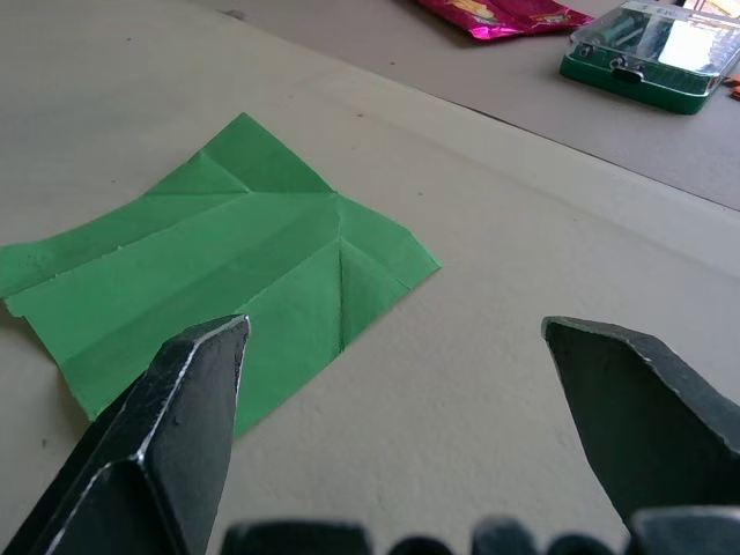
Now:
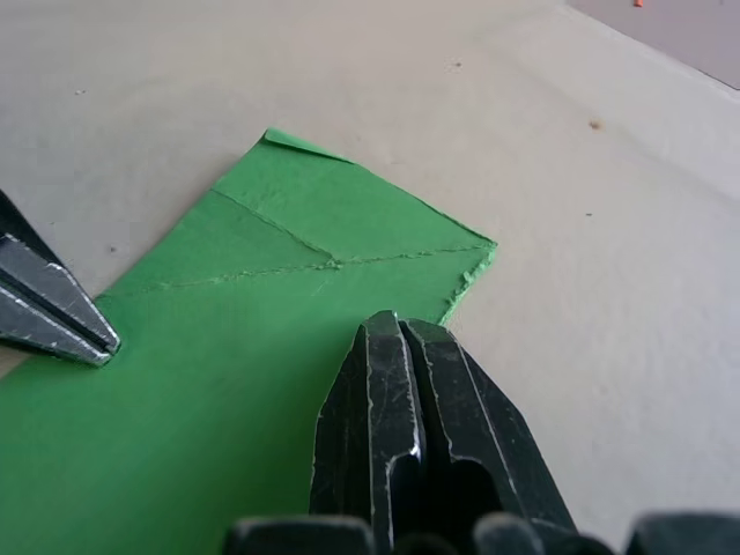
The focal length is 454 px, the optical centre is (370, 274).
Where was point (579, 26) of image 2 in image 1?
[360, 70]
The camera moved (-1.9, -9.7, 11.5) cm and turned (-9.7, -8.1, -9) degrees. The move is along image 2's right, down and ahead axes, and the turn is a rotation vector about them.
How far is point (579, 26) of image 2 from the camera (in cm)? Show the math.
In image 1: (360, 70)
Lens distortion: small
Without the rotation = (360, 70) rotated by (9.7, 8.1, 9) degrees = (469, -28)
Parallax in x = 469 - 579 = -110 px
Pixels from centre = 469 - 370 = 99 px
Depth = (focal length * move right - pixels from centre * move ahead) / parallax = (454 * (-1.9) - 99 * 11.5) / (-110) = (-862.6 - 1138.5) / (-110) = -2001.1 / (-110) = 18.2 cm
